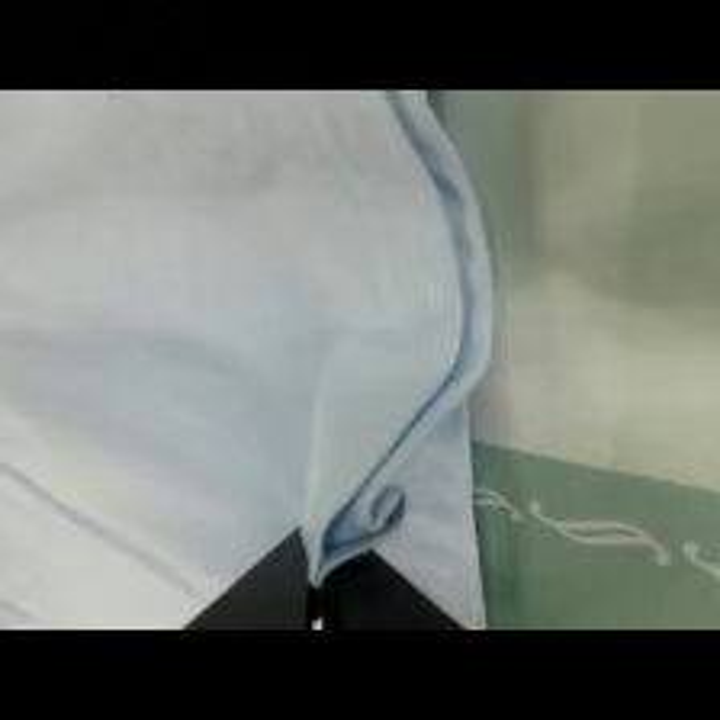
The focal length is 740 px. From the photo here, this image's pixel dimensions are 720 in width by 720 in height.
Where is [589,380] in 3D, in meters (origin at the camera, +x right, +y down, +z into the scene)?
(0.062, -0.004, 0.165)

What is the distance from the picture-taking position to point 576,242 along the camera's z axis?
149 mm

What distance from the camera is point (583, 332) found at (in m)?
0.159

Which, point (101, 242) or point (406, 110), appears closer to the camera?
point (406, 110)

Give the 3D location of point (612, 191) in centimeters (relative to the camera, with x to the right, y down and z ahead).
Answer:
(5.6, -3.9, 13.9)

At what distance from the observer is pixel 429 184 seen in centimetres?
16.3

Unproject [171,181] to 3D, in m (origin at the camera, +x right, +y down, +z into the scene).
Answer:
(-0.039, -0.060, 0.204)

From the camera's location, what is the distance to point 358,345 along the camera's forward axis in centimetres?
19.5

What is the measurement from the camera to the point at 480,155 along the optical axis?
152 mm

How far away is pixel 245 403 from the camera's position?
225mm

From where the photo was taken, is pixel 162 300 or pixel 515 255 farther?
pixel 162 300

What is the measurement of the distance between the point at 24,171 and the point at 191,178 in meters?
0.066

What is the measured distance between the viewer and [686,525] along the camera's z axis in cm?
17.0

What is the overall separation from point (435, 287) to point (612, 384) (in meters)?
0.045

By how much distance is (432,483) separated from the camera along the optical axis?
0.206 m

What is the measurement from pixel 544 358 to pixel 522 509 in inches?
1.88

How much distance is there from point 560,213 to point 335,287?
0.204 feet

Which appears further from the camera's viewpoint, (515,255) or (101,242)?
(101,242)

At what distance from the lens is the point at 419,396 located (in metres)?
0.191

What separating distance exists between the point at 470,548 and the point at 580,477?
0.045 meters
